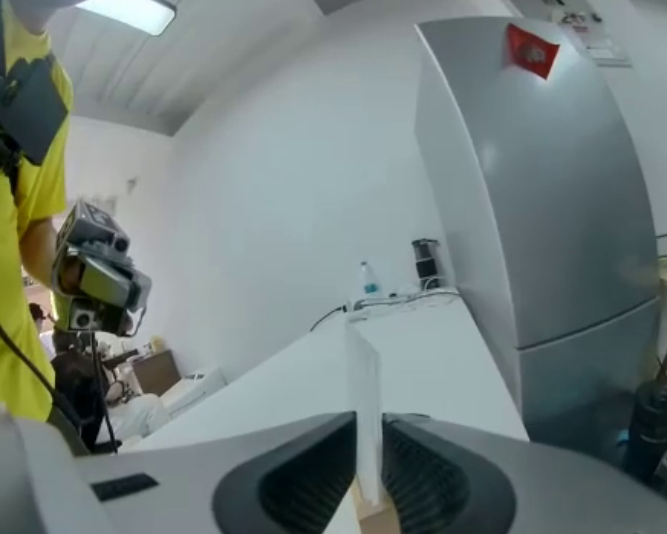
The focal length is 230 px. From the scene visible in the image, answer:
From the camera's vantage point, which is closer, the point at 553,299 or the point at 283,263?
the point at 553,299

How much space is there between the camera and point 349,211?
1233 millimetres

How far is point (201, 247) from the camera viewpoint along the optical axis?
6.031 ft

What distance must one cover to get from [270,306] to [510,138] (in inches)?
58.77

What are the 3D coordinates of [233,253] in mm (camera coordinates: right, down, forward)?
(-724, -109, 1655)

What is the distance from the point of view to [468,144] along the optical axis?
41.5cm

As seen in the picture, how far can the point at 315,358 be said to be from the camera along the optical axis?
568mm

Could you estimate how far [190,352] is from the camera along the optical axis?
2083mm

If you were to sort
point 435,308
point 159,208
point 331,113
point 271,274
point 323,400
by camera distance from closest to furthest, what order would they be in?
point 323,400 → point 435,308 → point 331,113 → point 271,274 → point 159,208

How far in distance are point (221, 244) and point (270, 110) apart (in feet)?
3.27

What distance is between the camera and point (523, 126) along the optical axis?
0.37 meters

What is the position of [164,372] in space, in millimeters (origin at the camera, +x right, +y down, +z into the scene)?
(-1925, 1094, 2174)

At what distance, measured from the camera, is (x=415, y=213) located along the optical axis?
1.08 metres

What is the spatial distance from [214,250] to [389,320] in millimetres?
1541

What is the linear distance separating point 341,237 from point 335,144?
529mm

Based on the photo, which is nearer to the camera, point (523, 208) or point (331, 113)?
point (523, 208)

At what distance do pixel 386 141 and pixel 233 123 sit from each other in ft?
4.03

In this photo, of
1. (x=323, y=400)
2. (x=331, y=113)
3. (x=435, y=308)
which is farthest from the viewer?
(x=331, y=113)

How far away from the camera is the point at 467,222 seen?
1.902 feet

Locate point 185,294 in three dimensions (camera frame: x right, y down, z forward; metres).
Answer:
(-1.375, 0.221, 2.008)

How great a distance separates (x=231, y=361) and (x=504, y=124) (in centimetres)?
214.8

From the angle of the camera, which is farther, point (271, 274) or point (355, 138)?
point (271, 274)

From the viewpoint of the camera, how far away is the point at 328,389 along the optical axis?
384mm
